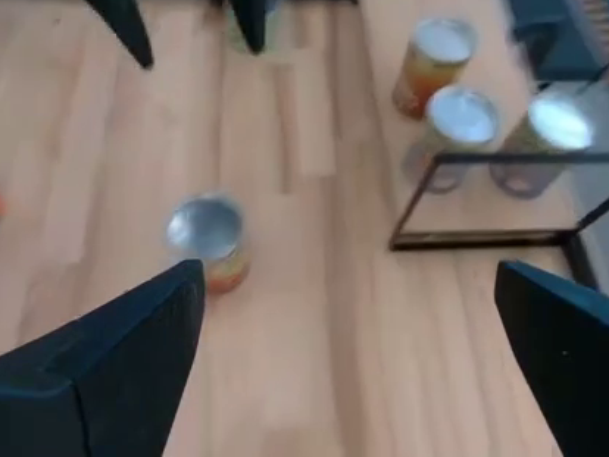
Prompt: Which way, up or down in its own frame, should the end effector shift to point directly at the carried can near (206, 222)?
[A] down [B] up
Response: [A]

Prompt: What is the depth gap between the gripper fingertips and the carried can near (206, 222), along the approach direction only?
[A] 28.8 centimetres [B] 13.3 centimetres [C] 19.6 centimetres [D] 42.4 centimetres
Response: [A]

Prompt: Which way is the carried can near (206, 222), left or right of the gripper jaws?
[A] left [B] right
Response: [A]

